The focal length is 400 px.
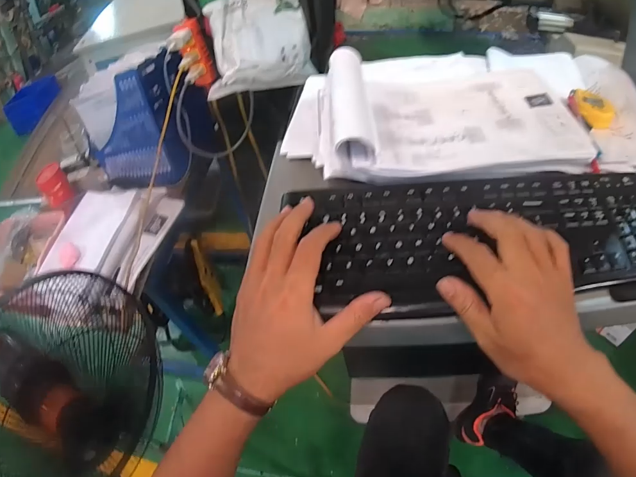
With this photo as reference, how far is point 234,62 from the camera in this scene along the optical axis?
0.682 m

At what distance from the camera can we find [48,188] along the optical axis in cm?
86.8

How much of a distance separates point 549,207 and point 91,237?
0.905 metres

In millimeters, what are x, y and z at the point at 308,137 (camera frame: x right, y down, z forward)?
(-13, -128, 495)

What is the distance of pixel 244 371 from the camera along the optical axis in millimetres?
313

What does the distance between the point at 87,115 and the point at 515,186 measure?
0.992 metres

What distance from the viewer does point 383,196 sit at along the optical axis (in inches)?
15.99

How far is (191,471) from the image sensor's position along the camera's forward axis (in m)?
0.304

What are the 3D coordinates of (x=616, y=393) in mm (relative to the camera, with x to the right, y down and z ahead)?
(235, 132, 234)

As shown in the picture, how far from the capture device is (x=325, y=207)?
409 mm

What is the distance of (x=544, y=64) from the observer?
21.59 inches

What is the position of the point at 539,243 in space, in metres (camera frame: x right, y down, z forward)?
(0.188, 0.006, 0.300)

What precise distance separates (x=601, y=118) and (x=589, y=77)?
13.3 cm

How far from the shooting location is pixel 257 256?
1.174 ft

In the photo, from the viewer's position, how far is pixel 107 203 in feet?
2.892
